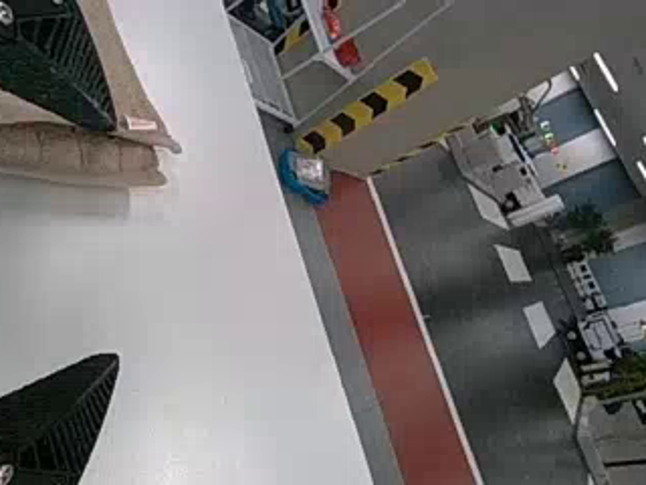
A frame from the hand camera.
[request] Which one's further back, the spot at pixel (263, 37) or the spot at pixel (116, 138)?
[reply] the spot at pixel (263, 37)
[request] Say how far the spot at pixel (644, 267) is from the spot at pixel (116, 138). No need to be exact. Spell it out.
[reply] one thousand three hundred ninety-five centimetres
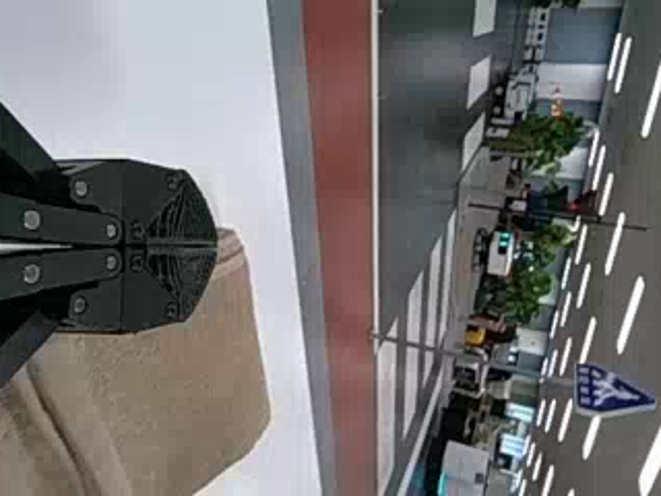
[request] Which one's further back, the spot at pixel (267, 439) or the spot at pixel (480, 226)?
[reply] the spot at pixel (480, 226)
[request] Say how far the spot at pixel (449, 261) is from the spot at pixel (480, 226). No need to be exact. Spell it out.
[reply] two hundred forty centimetres
